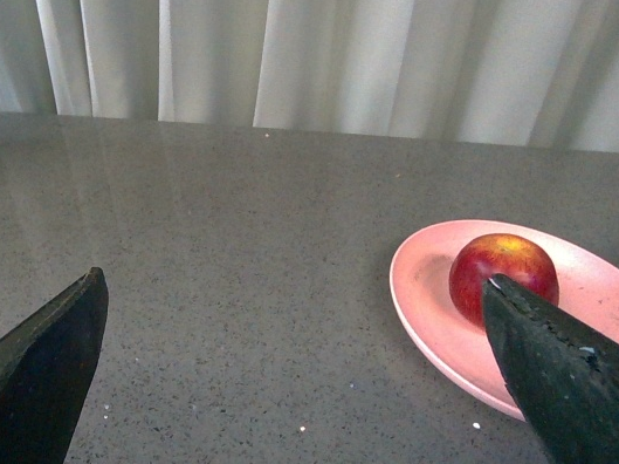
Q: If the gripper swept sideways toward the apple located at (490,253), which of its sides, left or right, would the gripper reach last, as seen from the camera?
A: right
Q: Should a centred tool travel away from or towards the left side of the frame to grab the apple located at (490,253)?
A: away from
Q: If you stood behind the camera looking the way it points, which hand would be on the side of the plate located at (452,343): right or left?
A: right
